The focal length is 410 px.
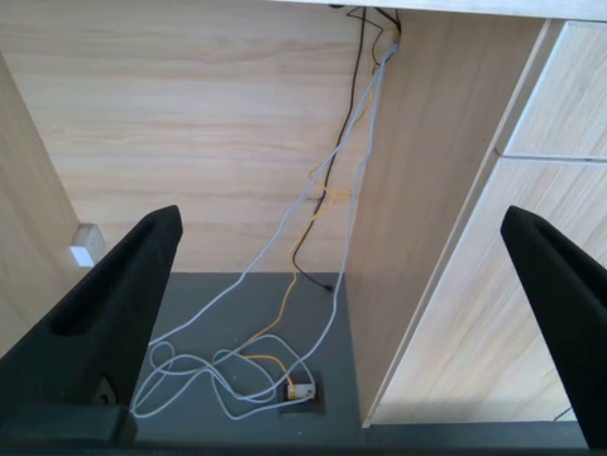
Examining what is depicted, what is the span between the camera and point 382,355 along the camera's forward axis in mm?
814

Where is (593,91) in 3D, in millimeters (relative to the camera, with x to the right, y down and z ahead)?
(250, -117, 358)

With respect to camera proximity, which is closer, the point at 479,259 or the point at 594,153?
the point at 594,153

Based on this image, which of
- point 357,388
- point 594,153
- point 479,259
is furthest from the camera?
point 357,388

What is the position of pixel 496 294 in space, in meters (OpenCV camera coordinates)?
(0.267, 0.092, 0.571)

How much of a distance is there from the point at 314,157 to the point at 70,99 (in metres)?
0.514

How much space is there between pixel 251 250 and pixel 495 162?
33.40 inches

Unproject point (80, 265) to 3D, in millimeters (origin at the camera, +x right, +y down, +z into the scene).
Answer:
(-563, 96, 1084)

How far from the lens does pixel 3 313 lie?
2.647 feet

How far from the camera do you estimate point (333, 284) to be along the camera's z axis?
122.4 cm

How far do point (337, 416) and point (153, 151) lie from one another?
749 millimetres

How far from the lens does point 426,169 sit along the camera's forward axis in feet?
1.960

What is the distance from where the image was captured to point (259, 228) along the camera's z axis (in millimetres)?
1129

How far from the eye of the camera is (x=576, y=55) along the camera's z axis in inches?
13.25

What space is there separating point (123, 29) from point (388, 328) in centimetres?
72.8

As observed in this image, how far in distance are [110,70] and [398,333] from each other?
728 millimetres

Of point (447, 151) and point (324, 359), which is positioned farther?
point (324, 359)

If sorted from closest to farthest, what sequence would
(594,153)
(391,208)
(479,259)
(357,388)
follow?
1. (594,153)
2. (479,259)
3. (391,208)
4. (357,388)

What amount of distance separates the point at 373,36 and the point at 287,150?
0.302 m

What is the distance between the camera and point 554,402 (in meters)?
0.856

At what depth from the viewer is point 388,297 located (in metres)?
0.781

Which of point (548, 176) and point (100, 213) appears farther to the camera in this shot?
point (100, 213)

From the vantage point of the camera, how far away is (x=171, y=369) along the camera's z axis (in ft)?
3.462
